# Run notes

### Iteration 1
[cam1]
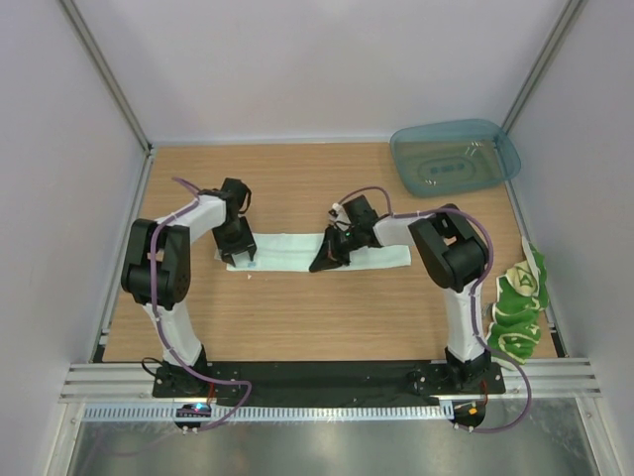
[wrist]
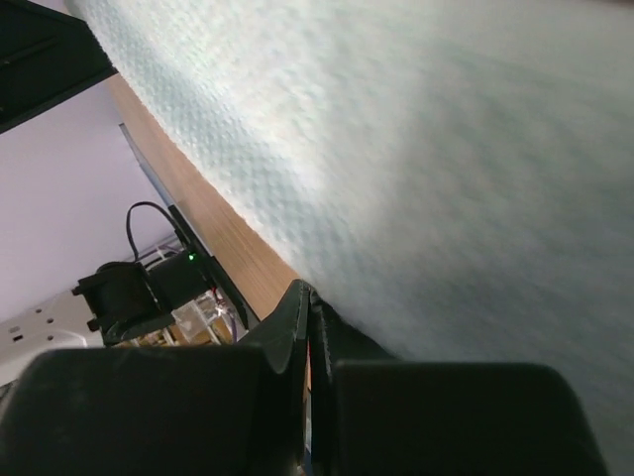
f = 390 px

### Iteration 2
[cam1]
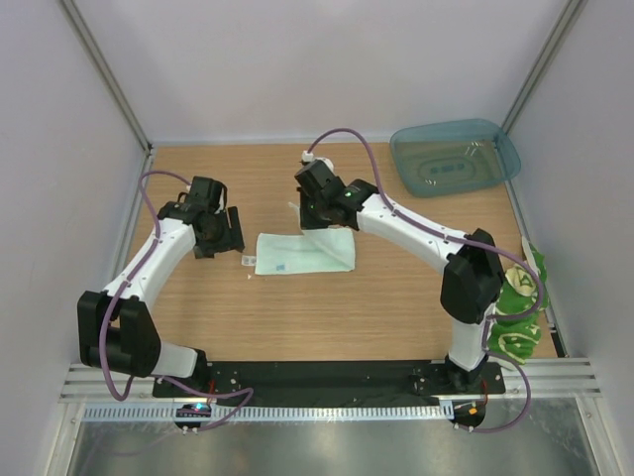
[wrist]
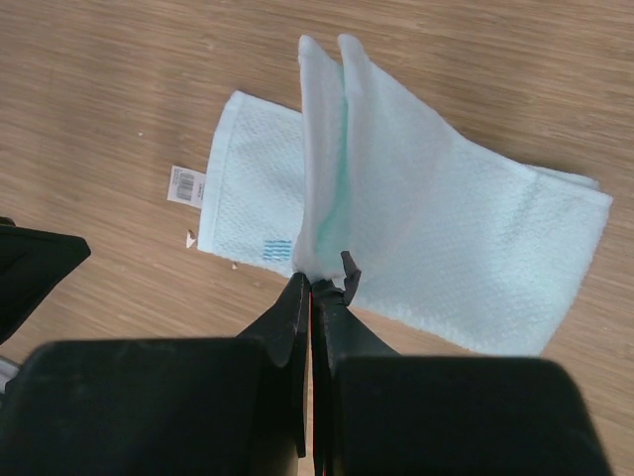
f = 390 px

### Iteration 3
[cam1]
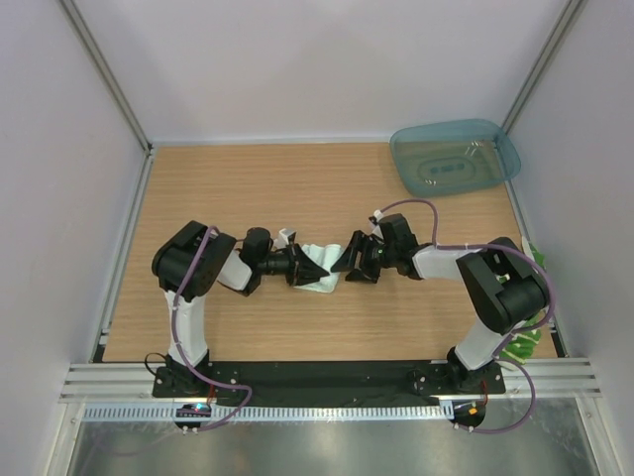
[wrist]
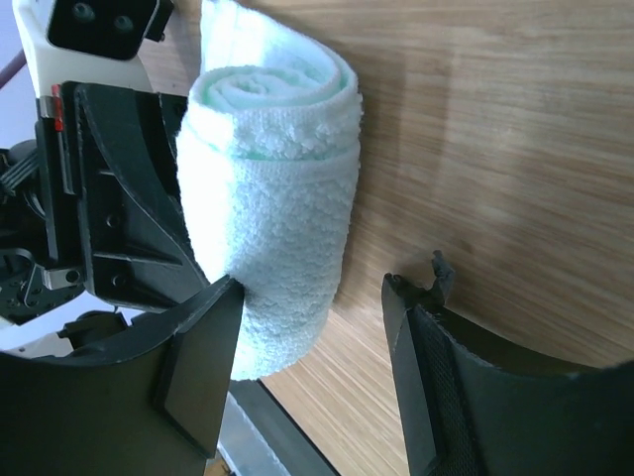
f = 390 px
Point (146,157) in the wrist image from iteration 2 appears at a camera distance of 0.33 m.
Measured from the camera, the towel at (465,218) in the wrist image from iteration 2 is 0.25 m away.
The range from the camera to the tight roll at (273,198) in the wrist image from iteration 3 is 0.12 m.
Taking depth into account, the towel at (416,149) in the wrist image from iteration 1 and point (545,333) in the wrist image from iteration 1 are 0.04 m apart.
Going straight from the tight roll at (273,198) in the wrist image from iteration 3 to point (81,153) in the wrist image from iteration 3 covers 0.11 m.
